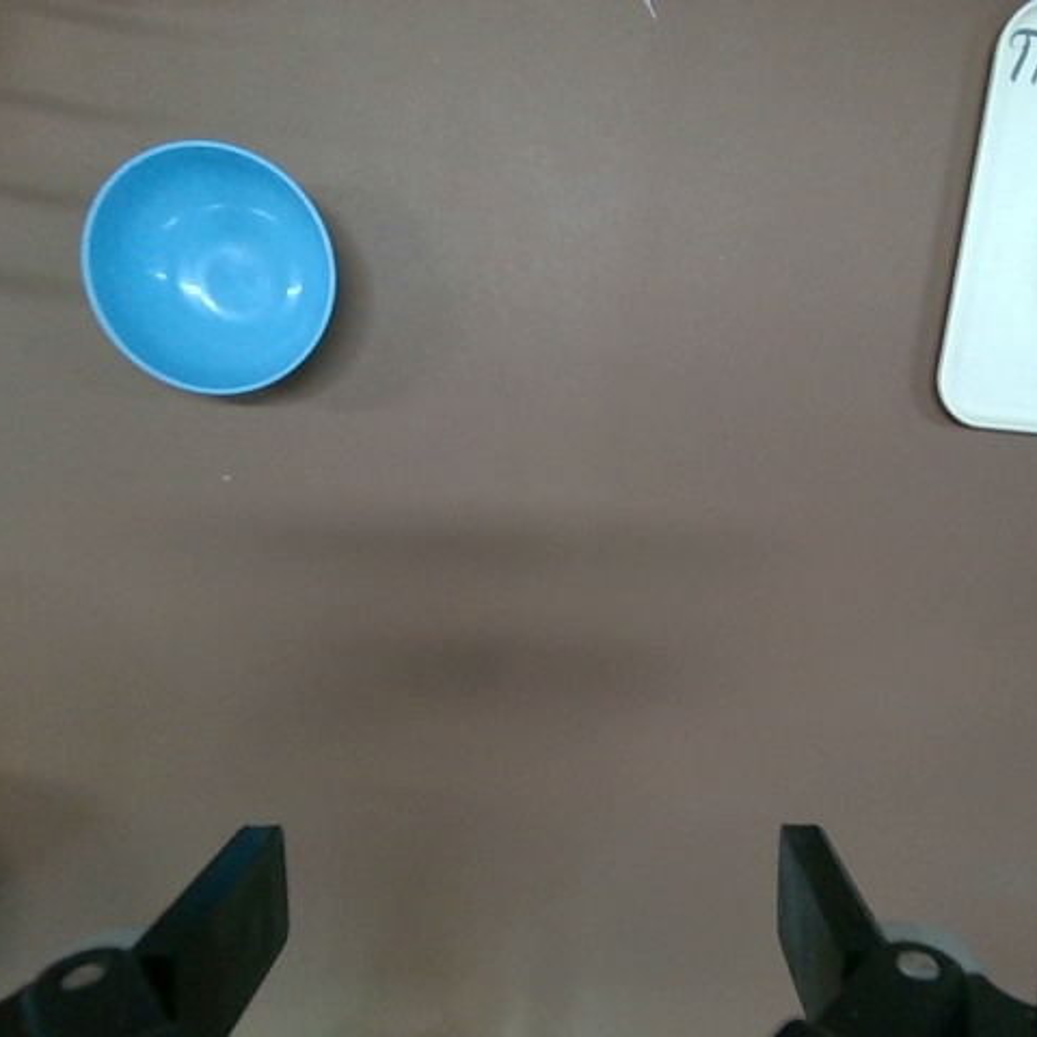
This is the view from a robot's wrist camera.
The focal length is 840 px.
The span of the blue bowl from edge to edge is 133 millimeters.
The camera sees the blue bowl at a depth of 494 millimeters.
